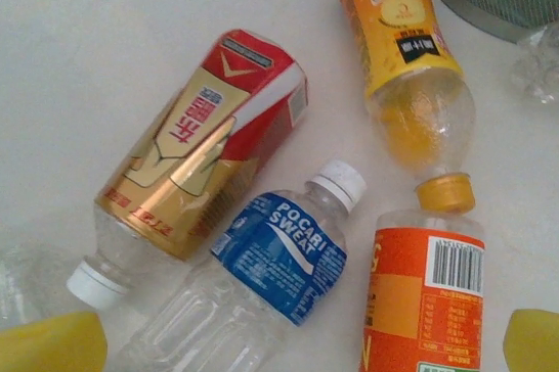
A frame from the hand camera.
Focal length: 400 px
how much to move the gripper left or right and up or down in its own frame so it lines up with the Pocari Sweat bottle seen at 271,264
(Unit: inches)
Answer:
0.6 in left, then 2.0 in down.
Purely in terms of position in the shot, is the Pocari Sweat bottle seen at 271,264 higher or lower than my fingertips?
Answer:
Higher.
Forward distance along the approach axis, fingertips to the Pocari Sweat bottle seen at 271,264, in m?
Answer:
0.091 m.
